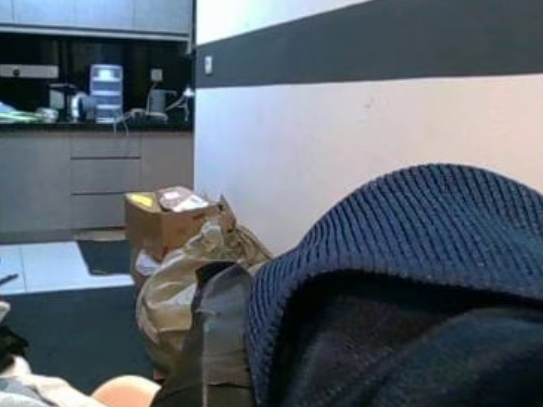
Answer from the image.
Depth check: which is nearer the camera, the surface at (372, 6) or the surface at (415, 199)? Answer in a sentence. The surface at (415, 199) is in front.
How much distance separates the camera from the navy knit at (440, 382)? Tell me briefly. Looks like 6.2cm.
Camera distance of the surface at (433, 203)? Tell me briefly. 7.6cm, roughly.
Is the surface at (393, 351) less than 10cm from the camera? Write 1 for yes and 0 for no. 1
